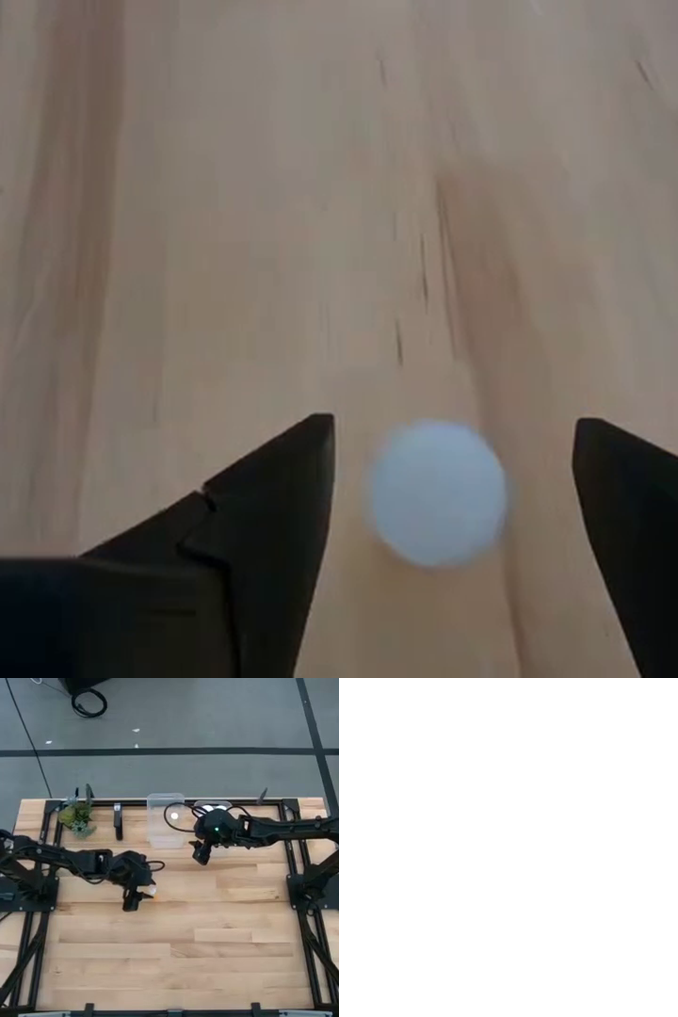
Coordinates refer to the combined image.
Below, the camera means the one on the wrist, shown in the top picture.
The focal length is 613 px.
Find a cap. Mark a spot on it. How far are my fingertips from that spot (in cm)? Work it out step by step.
Where the fingertips would meet: at (467, 452), depth ≈ 11.0 cm
Cap: at (439, 498), depth ≈ 11.3 cm
Forward = object depth - fingertip depth = 11.3 - 11.0 = 0.3 cm
Right of the fingertips ≈ -0.5 cm
Down from the fingertips ≈ 0.9 cm
Total distance = √(forward² + right² + down²) = √(0.3² + (-0.5)² + 0.9²) = 1.1 cm
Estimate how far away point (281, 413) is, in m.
0.18
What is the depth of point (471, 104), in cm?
23.0
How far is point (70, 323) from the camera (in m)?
0.19
